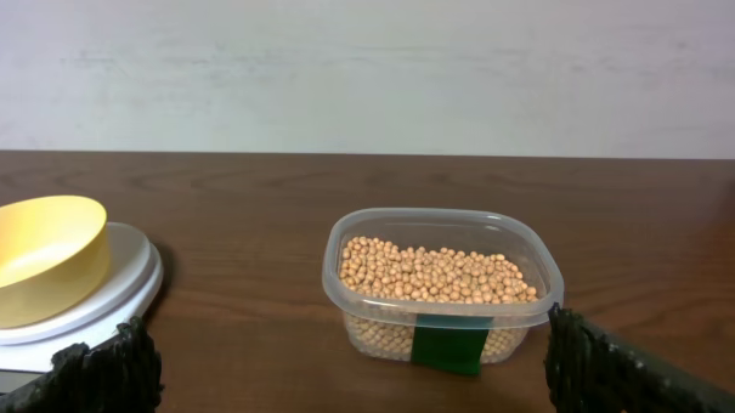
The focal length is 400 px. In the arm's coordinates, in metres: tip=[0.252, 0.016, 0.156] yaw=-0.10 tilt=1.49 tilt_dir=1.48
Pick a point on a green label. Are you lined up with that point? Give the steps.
Green label: pixel (451, 344)
Going straight down, the gripper lands: below the picture
Gap right in the picture ≈ 0.069 m
Gap up in the picture ≈ 0.120 m
Picture right, in the arm's axes = (cos(yaw), sin(yaw)) = (cos(-0.10), sin(-0.10)) = (0.995, -0.100)
Picture up, in the arm's axes = (-sin(yaw), cos(yaw)) = (0.100, 0.995)
Move = gap right * picture right + gap up * picture up = 0.069 * (0.995, -0.100) + 0.120 * (0.100, 0.995) = (0.081, 0.112) m
New position = tip + move = (0.252, 0.016) + (0.081, 0.112) = (0.333, 0.128) m
Length of the move = sqrt(0.081^2 + 0.112^2) = 0.138 m
Lined up (within 0.02 m)? 0.138 >= 0.02, so no
